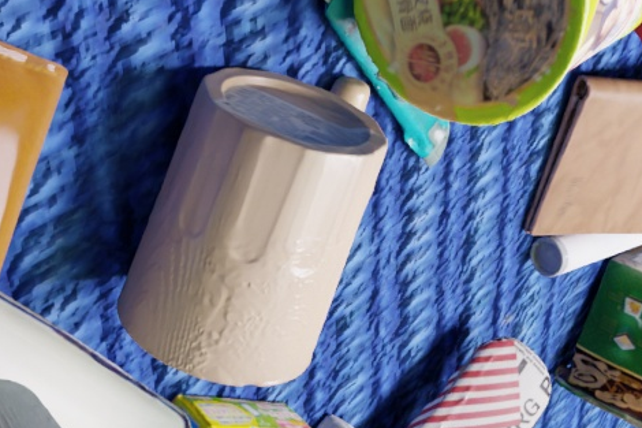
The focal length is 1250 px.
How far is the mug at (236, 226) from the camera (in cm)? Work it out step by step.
Edge pixels: (347, 78), (233, 387)
Actual size ≈ 14.0 cm
Size in pixels = sqrt((347 - 233)^2 + (387 - 78)^2) = 329 px
Distance = focal length * actual size / size in pixels = 1250 * 14.0 / 329 = 53.2 cm
